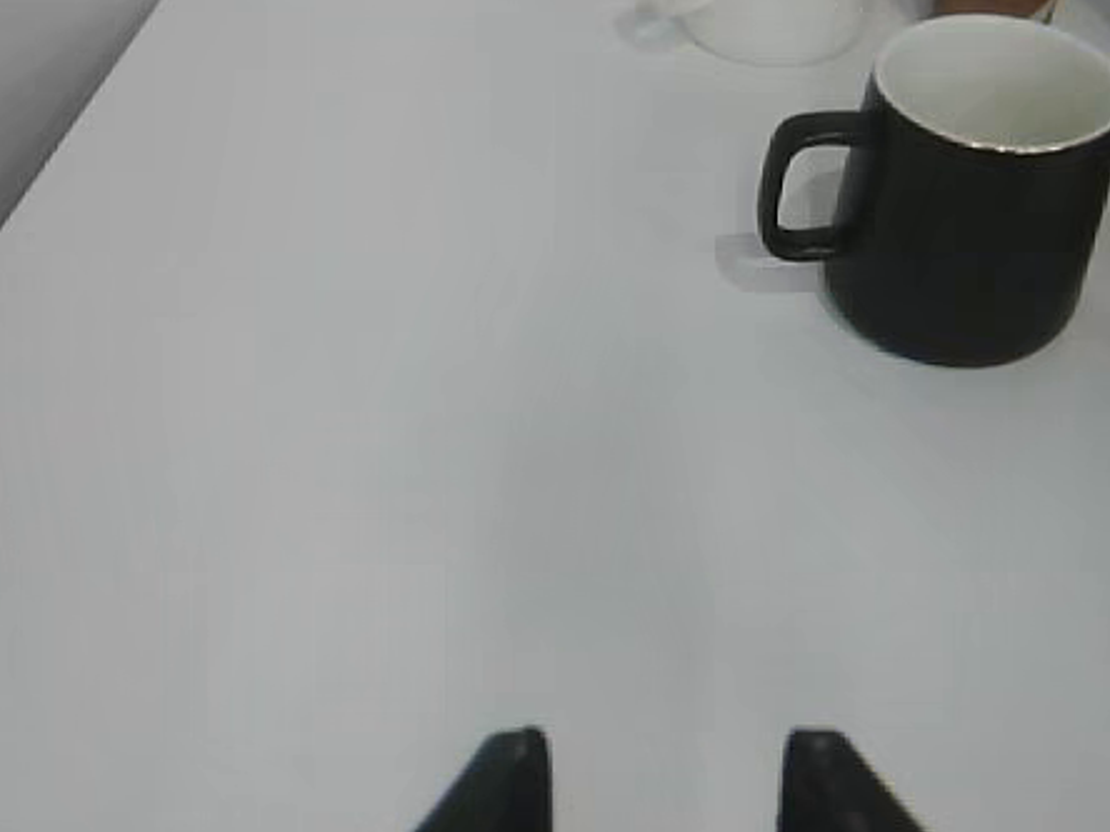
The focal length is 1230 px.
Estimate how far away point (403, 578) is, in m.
0.357
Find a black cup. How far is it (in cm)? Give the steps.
Location: (966, 263)
Edge pixels: (889, 349), (981, 16)
Apparent size = √((981 - 889)² + (349 - 16)²) = 345 px
True size ≈ 11.6 cm
Distance = focal length · true size / apparent size = 1230 · 11.6 / 345 = 41.4 cm
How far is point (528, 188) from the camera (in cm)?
49.2
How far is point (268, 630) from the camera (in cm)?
34.5
